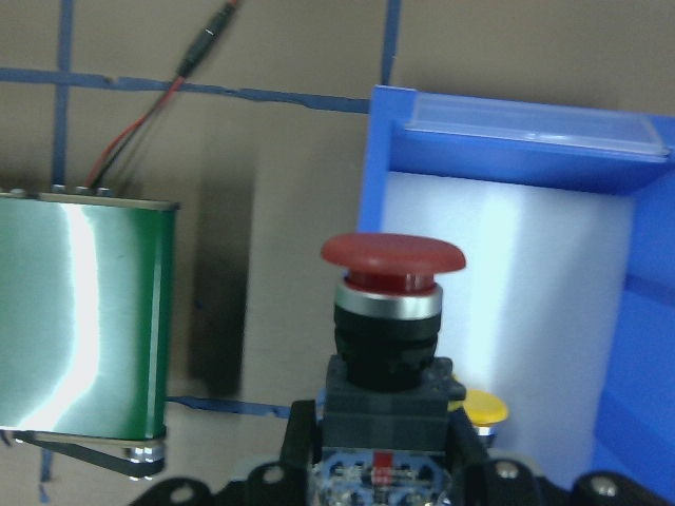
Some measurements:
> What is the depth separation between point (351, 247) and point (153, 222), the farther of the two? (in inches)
6.5
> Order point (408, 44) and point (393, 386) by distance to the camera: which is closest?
point (393, 386)
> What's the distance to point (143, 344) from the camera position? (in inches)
12.2
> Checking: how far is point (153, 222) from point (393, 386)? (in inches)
8.6
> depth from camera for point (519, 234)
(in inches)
13.2
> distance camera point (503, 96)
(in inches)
13.9
